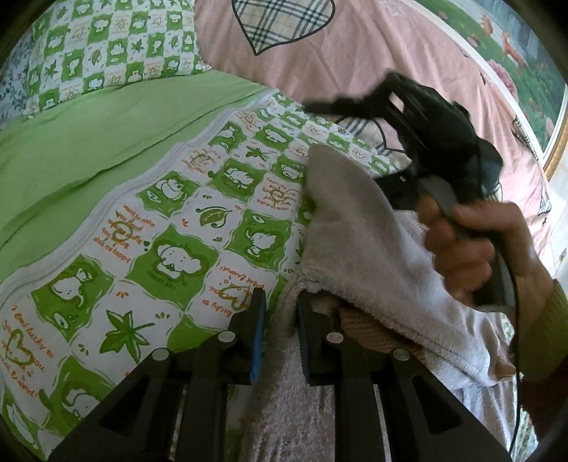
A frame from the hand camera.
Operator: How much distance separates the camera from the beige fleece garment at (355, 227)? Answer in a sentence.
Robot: The camera is 15.8 cm from the beige fleece garment at (355, 227).
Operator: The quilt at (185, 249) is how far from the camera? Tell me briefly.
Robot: 12.5 cm.
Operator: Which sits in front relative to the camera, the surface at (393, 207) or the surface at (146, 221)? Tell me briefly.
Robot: The surface at (146, 221).
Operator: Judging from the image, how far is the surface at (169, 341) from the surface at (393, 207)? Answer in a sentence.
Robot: It's about 22.6 cm.
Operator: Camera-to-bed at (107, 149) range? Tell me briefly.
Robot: Looks like 13.6 cm.
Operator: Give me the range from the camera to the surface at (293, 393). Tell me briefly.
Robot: 9.5 cm from the camera.
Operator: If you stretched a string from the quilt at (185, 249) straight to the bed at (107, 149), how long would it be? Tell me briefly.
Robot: Close to 12.6 cm.
